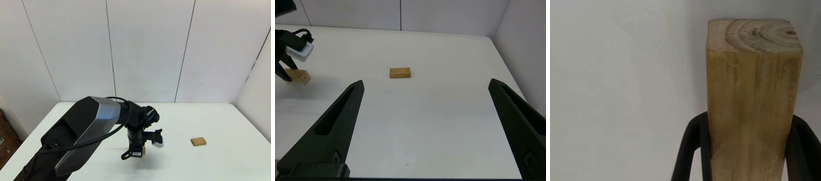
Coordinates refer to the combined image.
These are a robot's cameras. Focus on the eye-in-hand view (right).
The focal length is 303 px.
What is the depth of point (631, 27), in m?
0.117
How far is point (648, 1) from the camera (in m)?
0.109
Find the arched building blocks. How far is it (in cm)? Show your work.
Pixel: (753, 99)
Opposite edges: (707, 103), (795, 103)
Apparent size = 795 - 707 = 88 px
Actual size ≈ 2.8 cm
Distance = focal length × actual size / apparent size = 303 × 2.8 / 88 = 9.6 cm
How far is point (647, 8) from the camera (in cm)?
11.1
